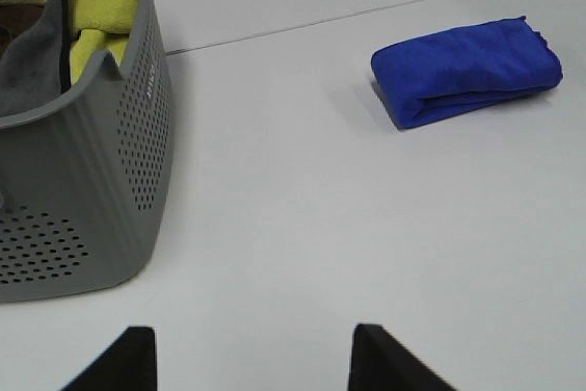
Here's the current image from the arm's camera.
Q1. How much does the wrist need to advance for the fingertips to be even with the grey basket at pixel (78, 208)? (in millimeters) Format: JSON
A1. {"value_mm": 248}

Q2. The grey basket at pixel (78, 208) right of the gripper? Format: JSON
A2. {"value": false}

